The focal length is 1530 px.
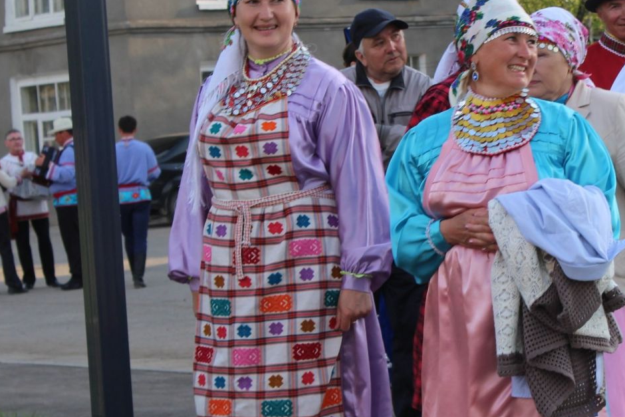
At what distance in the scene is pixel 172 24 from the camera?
3079 centimetres

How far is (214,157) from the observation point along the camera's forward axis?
486 cm

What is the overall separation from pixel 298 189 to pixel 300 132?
182mm

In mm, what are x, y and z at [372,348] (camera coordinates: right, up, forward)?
(191, -451, 4904)

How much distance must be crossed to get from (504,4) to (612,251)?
806mm

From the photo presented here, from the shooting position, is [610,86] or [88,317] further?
[610,86]

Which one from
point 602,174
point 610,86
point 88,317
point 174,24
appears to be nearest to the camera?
point 602,174

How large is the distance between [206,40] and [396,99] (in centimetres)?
2416

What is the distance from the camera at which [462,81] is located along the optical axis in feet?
15.3

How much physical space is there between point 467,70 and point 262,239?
82 cm

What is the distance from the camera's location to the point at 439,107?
6489mm

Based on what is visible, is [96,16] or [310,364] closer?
[310,364]

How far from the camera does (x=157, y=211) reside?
95.0 ft

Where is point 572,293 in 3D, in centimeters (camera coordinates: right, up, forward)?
(72, -23, 417)

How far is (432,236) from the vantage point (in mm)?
4478

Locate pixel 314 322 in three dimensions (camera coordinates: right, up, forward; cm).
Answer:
(1, -35, 475)

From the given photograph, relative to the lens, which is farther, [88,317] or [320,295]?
[88,317]

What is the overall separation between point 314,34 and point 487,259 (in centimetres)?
2802

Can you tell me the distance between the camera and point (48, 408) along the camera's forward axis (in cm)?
941

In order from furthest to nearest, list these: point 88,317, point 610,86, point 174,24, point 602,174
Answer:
point 174,24 > point 610,86 > point 88,317 > point 602,174

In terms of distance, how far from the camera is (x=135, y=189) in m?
17.5

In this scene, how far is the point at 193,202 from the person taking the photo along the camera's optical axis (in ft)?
16.4

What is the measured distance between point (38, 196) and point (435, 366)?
1459cm
